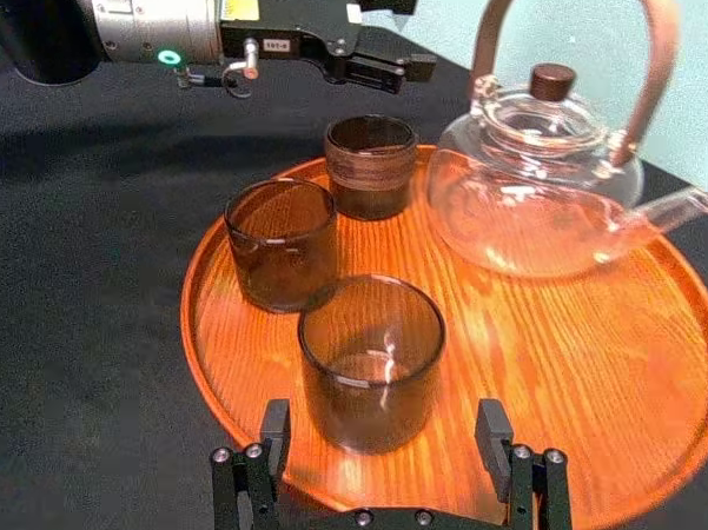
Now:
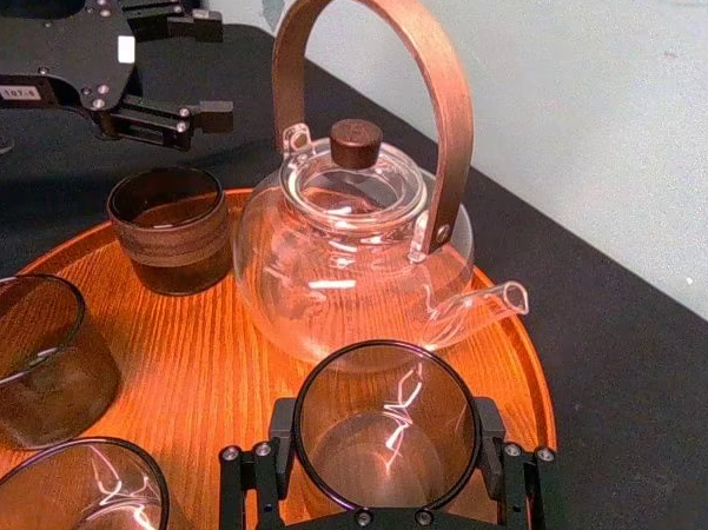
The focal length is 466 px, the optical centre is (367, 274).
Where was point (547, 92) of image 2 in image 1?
[695, 59]
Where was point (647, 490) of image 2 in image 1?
out of view
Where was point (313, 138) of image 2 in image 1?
[455, 111]
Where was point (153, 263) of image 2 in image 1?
[360, 187]
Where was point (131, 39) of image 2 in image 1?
[356, 6]
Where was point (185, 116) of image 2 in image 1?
[401, 64]
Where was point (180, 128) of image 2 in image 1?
[399, 72]
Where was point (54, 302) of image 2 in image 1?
[298, 203]
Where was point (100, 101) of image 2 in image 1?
[340, 50]
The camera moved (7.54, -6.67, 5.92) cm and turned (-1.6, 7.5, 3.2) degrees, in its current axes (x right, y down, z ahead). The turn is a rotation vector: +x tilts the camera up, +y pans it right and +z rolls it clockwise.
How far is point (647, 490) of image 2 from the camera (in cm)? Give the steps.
In image 1: out of view, so can't triangulate
Depth by eye ~ 23.3 cm
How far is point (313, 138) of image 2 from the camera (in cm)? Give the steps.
In image 1: (455, 111)
Lens distortion: small
Corrected for the turn = (455, 111) rotated by (1.6, -7.5, -3.2) degrees = (384, 96)
Shift in x = 384 - 313 = 71 px
Pixels from centre = 384 - 367 = 17 px
Depth = (focal length * move right - pixels from centre * move ahead) / shift = (466 * 7.54 - 17 * 5.92) / 71 = (3513.64 - 100.64) / 71 = 3413 / 71 = 48.1 cm
